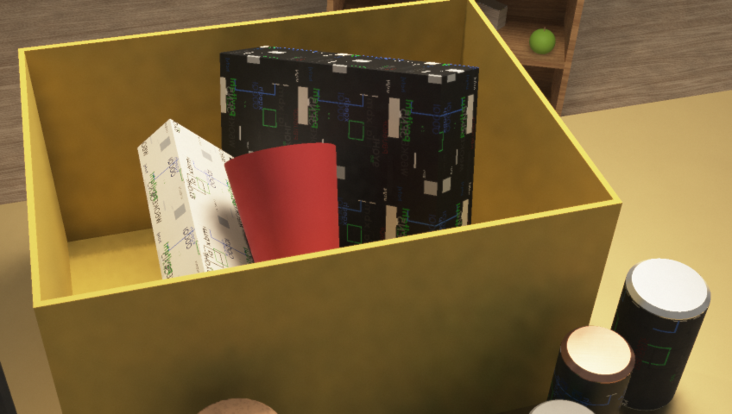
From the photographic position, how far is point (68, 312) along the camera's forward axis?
2.007ft

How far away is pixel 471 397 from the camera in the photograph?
798mm

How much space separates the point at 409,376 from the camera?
0.76m

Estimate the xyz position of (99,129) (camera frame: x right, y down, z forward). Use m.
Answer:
(-0.239, -0.069, 0.883)

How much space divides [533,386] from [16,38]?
235.6 centimetres

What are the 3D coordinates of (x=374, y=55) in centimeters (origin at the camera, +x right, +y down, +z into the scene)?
(0.8, -14.1, 91.6)

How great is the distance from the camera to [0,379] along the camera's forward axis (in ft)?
1.69

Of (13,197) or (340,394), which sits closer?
(340,394)

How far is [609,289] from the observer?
0.94 m

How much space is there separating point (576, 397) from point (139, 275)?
0.43 meters

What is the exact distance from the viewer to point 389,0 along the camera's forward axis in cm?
256.8

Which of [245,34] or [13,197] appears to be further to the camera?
[13,197]

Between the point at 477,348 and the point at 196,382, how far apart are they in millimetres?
216

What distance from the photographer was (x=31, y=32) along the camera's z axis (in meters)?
2.81

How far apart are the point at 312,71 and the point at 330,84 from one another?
0.02 meters

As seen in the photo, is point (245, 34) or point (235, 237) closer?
point (235, 237)

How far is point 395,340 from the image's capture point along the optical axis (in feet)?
2.37
